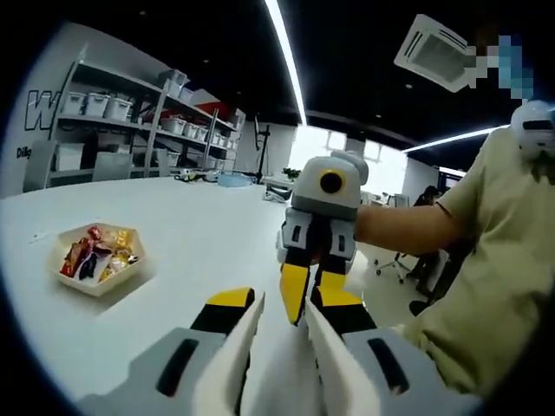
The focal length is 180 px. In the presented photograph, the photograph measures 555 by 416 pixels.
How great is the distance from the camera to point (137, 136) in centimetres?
202.8

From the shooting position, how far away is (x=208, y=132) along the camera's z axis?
3.237m

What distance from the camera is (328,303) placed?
0.082 meters

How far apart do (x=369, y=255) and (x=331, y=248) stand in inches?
112.53

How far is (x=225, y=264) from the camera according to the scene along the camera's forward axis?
1.070 feet

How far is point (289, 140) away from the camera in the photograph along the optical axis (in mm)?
5486

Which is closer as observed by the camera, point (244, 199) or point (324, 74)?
point (244, 199)

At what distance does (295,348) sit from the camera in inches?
6.65

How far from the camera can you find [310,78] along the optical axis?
2812mm

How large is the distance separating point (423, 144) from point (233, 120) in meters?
5.171

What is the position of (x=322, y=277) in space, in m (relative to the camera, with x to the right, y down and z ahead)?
(0.040, 0.068, 0.165)

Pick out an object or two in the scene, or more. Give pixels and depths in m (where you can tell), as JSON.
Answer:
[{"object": "wide white table", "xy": [199, 233], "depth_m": 0.433}, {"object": "olive shirt", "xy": [493, 276]}]

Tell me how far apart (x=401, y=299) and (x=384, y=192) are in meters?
4.019

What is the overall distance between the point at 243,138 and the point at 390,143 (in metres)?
4.504

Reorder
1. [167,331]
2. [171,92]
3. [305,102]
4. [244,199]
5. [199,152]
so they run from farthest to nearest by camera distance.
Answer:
1. [305,102]
2. [199,152]
3. [171,92]
4. [244,199]
5. [167,331]

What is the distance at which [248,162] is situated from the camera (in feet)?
16.534

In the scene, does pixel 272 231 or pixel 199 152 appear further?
pixel 199 152

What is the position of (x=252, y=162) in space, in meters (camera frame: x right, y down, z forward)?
(-0.800, -1.284, 5.023)
